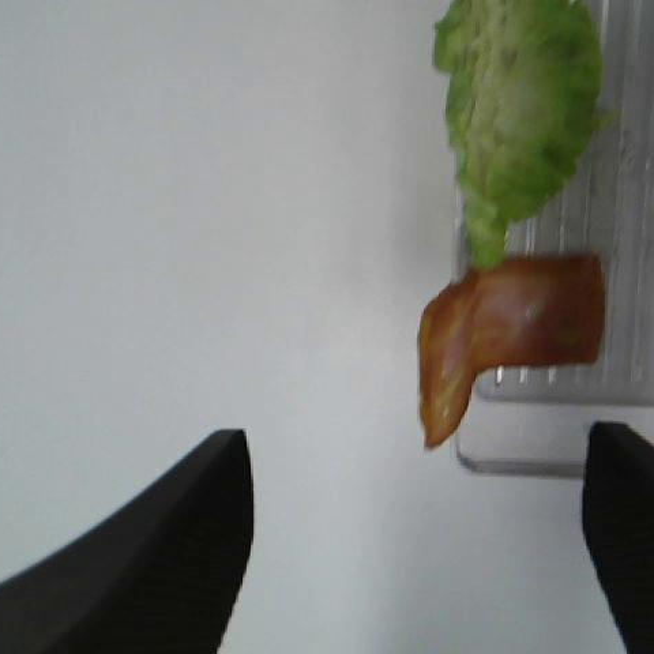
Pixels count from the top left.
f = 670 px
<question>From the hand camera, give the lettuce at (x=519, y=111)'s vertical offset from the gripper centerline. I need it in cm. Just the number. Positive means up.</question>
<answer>+4.9</answer>
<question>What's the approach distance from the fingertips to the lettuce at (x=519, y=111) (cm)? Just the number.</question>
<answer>14.8</answer>
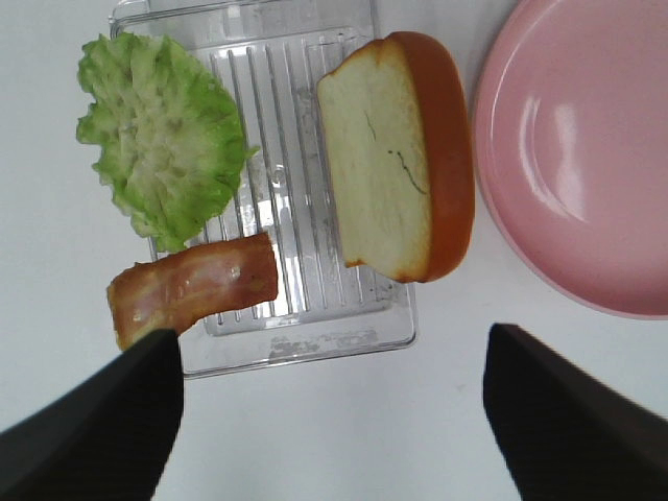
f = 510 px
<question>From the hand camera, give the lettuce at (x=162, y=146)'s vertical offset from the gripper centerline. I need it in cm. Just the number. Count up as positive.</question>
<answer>+1.4</answer>
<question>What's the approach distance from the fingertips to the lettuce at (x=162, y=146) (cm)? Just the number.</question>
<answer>17.7</answer>
